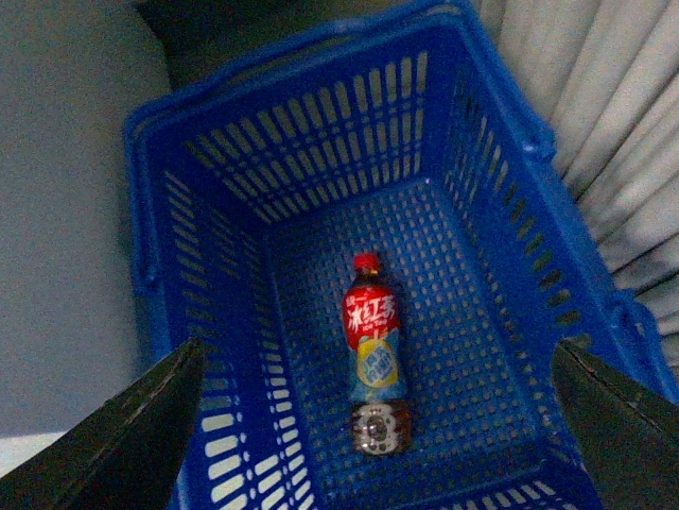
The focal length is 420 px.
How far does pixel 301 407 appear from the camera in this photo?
20.08 inches

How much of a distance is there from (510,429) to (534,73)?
0.377 metres

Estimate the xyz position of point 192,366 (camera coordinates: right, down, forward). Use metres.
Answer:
(-0.032, 0.023, 0.092)

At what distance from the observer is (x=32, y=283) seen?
11.30 inches

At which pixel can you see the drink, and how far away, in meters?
[371, 356], 0.461 meters

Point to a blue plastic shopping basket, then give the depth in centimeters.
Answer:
(499, 139), 33.5 centimeters

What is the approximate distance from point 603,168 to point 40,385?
1.593 feet

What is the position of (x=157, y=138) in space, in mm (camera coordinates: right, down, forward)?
(-168, -112, 387)

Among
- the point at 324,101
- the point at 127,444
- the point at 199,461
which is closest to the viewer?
the point at 127,444

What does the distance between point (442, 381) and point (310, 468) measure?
0.595 ft

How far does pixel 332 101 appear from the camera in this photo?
411 millimetres

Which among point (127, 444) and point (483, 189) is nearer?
point (127, 444)

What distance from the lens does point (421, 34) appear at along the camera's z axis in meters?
0.366

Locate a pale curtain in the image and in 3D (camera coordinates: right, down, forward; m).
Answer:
(615, 118), at (0.233, -0.119, 0.352)

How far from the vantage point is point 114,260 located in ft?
1.233

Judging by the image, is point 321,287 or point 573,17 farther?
point 321,287

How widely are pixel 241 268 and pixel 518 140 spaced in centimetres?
32.5

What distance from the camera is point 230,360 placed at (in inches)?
16.00

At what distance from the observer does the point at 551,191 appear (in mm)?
289

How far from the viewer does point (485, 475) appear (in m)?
0.444
